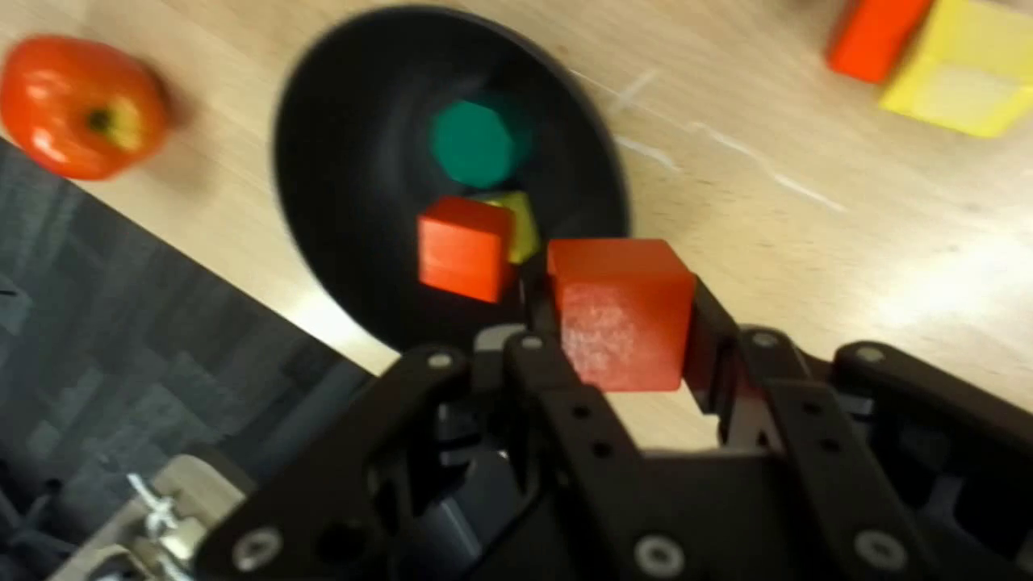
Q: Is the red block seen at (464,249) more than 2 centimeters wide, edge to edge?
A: yes
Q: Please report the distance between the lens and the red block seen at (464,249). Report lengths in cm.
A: 26.1 centimeters
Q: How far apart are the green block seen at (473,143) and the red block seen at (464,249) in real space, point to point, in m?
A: 0.049 meters
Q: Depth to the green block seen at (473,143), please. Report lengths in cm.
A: 26.6 centimeters
